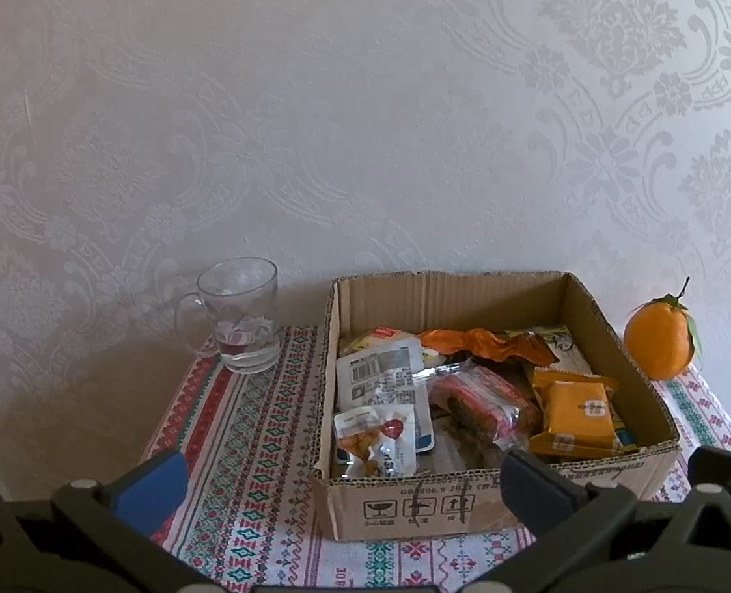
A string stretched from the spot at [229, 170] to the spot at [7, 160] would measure 284 mm.
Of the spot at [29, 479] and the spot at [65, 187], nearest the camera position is the spot at [65, 187].
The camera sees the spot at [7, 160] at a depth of 435 mm.
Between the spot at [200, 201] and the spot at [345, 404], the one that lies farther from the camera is the spot at [200, 201].
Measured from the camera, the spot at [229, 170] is 453 mm away.
